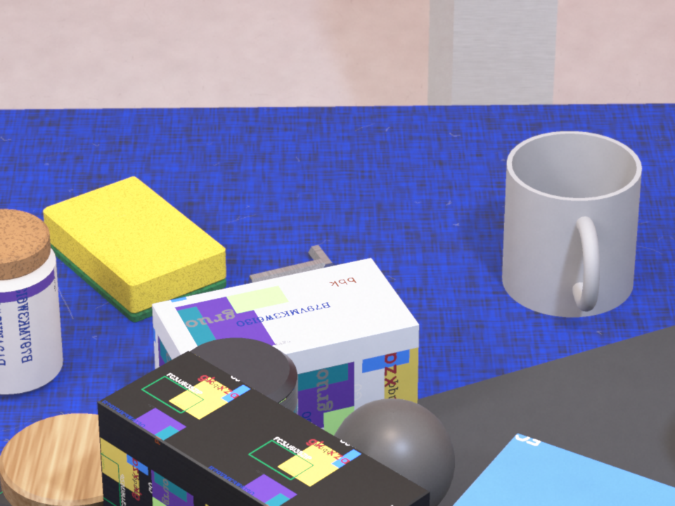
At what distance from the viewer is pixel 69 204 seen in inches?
66.14

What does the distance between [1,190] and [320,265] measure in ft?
0.777

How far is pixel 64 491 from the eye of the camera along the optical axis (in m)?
1.265

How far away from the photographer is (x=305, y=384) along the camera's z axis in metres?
1.480

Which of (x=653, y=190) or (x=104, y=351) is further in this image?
(x=653, y=190)

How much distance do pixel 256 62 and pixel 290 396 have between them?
2120 mm

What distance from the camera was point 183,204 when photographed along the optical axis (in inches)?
68.38

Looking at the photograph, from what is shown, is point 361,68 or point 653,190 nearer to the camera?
point 653,190

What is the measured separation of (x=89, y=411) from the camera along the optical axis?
1.544m

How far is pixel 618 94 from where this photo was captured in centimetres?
337.7

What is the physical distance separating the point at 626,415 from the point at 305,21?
206.0 centimetres

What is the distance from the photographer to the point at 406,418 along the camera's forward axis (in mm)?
1420

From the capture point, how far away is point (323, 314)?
4.904ft

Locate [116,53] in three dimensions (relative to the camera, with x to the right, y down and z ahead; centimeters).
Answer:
(-29.1, -26.3, 346.9)

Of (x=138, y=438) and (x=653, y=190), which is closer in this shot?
(x=138, y=438)

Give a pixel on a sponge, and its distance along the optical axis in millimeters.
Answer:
(134, 247), 1637 millimeters

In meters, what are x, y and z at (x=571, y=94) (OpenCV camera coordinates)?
(0.301, -0.203, 3.377)

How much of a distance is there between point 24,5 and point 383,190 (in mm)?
1910
